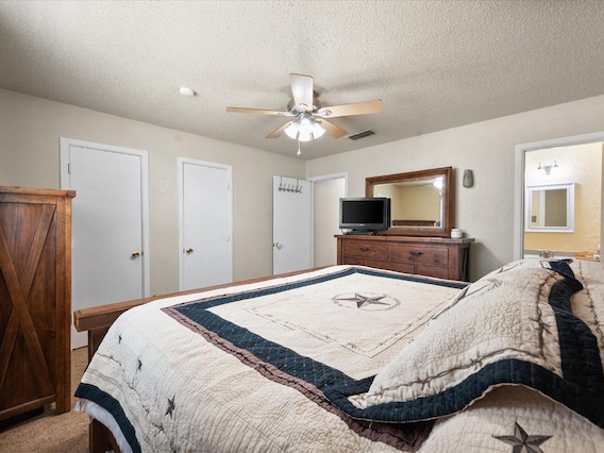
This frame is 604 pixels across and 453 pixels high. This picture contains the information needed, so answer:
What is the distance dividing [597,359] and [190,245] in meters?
3.75

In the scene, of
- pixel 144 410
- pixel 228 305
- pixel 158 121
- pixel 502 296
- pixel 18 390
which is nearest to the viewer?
pixel 502 296

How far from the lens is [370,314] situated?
1170 millimetres

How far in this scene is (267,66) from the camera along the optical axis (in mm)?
1994

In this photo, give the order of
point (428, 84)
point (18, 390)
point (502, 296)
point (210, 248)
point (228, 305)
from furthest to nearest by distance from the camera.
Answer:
point (210, 248) > point (428, 84) > point (18, 390) > point (228, 305) > point (502, 296)

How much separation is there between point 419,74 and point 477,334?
85.4 inches

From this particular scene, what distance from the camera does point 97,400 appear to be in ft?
3.71

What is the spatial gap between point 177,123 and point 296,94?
1.90 m

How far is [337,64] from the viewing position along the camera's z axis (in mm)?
1949

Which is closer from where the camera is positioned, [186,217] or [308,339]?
[308,339]

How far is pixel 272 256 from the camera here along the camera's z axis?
178 inches

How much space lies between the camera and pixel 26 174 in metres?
2.58

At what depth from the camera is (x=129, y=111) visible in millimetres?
2877

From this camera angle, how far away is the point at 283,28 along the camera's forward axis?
161 cm

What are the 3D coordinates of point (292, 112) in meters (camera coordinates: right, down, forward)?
(-0.07, -0.94, 2.23)

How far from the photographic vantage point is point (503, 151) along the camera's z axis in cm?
289

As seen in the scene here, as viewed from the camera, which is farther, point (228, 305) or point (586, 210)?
point (586, 210)

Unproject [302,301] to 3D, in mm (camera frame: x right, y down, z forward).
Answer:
(6, 380, 1368)

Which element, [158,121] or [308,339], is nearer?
[308,339]

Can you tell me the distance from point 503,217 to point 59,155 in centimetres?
465

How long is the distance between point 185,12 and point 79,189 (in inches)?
87.4

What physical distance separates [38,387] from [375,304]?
218cm

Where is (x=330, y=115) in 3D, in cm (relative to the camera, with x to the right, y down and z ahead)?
(23, -91, 219)
